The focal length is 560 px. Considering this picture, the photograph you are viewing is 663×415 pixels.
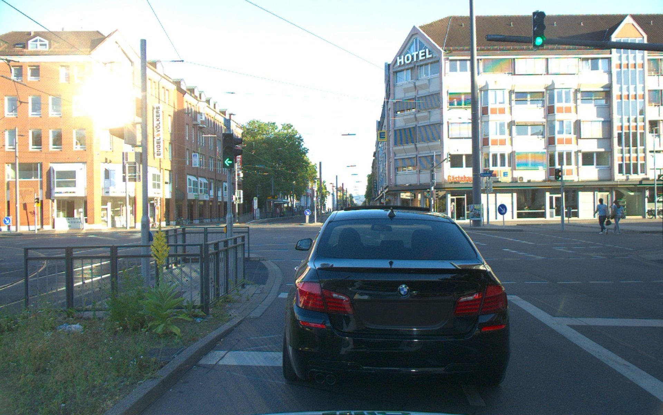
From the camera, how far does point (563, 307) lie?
838 centimetres

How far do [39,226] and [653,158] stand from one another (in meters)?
62.9

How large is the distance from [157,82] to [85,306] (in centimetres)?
6200

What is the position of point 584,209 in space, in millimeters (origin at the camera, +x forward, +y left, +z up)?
(57111, -25402, -542)

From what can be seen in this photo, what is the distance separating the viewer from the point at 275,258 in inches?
641

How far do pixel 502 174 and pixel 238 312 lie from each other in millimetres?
51344

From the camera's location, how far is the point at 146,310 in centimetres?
687

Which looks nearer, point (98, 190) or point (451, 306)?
point (451, 306)

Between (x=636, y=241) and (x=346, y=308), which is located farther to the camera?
(x=636, y=241)

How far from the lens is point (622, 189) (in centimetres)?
5800

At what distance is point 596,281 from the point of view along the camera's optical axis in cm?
1137

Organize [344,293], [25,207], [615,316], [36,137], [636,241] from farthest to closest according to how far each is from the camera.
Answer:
[36,137] > [25,207] > [636,241] > [615,316] > [344,293]

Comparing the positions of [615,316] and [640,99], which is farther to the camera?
[640,99]

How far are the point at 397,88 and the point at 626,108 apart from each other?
79.6ft

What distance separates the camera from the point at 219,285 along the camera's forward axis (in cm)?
742

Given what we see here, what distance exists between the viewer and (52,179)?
2233 inches

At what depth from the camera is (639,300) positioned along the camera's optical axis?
9.28m

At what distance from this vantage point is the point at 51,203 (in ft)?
186

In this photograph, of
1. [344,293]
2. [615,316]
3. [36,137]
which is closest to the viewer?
[344,293]

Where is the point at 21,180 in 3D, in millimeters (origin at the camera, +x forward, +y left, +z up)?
(56545, 31987, 2302)

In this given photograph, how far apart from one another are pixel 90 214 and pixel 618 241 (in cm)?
4990

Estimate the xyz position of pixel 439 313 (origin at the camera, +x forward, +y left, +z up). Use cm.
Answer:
(379, -70, -71)

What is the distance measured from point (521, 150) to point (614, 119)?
983cm
